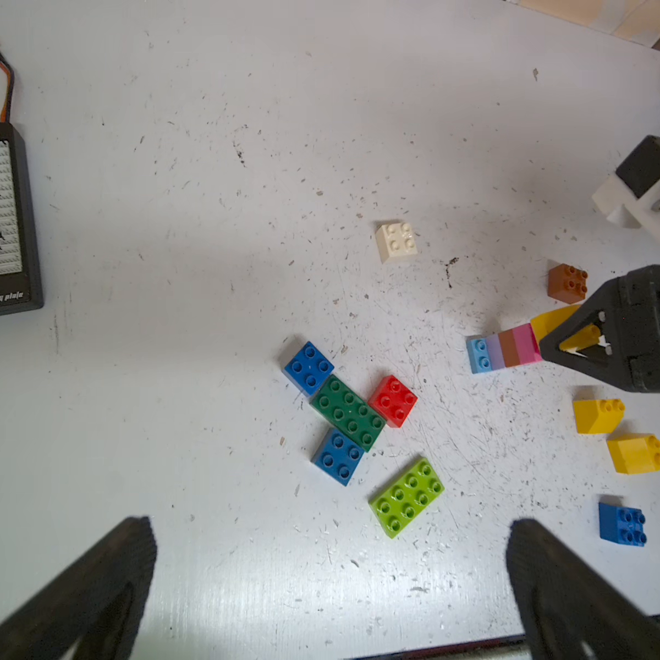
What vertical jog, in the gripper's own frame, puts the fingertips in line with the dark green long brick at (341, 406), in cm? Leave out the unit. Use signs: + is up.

-11

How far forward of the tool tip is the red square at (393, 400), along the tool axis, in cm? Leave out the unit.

20

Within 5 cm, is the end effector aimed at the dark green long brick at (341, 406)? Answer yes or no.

No.

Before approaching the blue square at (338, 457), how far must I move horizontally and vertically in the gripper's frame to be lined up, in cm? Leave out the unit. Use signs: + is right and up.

(1, -14)

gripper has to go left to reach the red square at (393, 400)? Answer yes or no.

No.

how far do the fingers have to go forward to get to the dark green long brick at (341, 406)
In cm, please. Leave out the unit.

19

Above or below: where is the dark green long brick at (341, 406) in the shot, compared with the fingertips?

Above.

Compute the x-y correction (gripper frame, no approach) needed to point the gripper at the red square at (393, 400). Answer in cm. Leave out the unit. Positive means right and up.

(6, -11)

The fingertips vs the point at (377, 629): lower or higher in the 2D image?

Higher.

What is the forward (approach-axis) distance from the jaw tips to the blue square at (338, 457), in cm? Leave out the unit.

16

